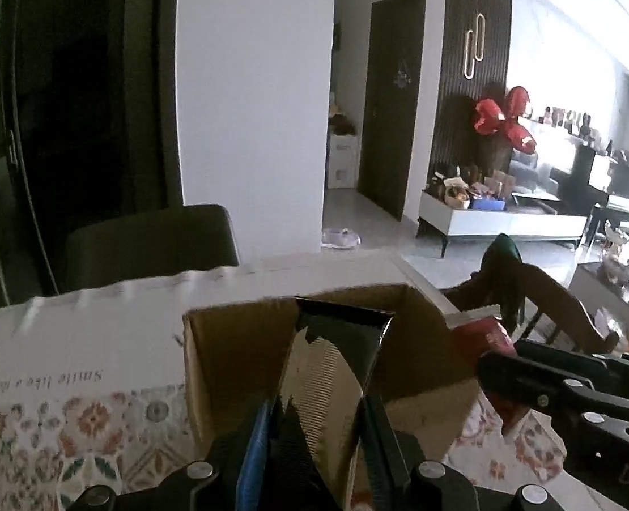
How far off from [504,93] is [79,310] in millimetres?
3011

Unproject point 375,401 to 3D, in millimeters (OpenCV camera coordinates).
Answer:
(21, 49, 110)

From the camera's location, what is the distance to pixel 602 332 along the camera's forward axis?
4.052 ft

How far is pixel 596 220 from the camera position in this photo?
2826 millimetres

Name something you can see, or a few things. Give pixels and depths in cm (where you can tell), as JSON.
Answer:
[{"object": "patterned table runner", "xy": [7, 452]}, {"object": "red packet", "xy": [483, 336], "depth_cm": 14.3}, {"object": "open cardboard box", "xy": [227, 375], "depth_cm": 33.9}]

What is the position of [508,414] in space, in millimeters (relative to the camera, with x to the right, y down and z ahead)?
(82, 63, 118)

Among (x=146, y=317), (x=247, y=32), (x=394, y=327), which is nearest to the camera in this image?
(x=394, y=327)

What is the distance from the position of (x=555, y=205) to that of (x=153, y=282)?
349.7cm

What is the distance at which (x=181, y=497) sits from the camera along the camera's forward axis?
5.9 cm

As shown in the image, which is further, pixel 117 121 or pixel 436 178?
pixel 436 178

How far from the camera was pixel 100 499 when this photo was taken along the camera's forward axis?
5.7 centimetres

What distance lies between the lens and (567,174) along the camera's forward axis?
2846 millimetres

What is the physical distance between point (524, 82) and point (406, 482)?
3249 millimetres

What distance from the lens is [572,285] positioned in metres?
1.66

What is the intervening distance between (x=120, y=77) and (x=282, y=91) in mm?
686

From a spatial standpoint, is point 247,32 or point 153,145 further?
point 153,145

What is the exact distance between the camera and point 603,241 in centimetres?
310.6

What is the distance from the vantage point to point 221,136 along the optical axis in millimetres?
1265
